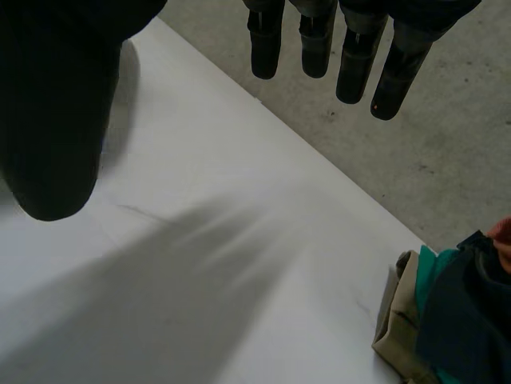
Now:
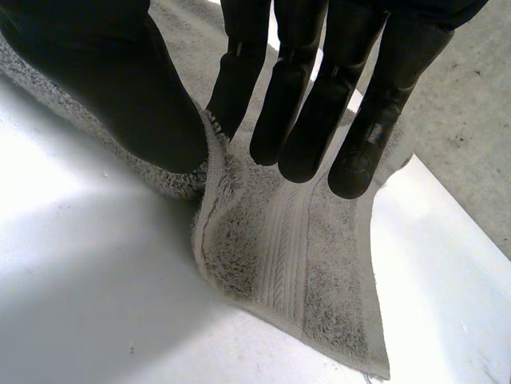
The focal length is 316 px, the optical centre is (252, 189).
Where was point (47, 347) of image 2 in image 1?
out of view
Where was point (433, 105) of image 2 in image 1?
[304, 86]
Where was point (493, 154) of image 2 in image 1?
[359, 122]
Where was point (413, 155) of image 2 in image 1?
[296, 135]
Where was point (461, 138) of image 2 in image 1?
[332, 113]
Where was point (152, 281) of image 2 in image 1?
out of view
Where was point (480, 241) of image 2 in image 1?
[361, 200]
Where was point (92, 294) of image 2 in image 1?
out of view
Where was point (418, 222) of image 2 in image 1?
[295, 188]
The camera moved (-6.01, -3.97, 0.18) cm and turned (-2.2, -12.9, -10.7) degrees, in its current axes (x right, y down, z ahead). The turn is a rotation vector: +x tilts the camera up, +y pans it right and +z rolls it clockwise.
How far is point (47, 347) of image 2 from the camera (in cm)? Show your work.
In image 1: out of view, so can't triangulate
Depth ≈ 11.1 cm
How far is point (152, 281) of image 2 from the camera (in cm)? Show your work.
In image 1: out of view, so can't triangulate
Depth ≈ 14.9 cm
